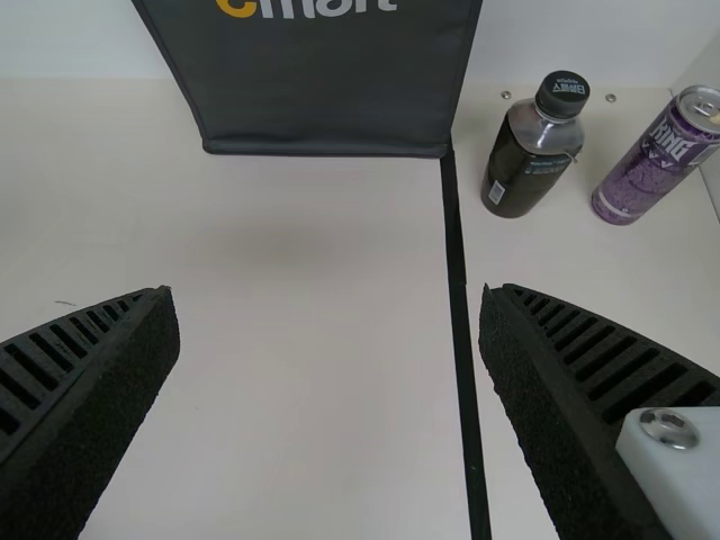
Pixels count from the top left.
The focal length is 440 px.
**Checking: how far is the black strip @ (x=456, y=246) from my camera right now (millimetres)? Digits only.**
494

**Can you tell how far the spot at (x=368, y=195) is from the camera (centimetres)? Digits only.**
52.1

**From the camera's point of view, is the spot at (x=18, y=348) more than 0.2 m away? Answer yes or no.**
no

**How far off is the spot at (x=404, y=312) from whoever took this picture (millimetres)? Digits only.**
461

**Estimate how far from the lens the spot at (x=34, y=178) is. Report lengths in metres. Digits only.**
0.529

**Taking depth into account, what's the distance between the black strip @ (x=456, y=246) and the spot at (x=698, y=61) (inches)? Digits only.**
16.0

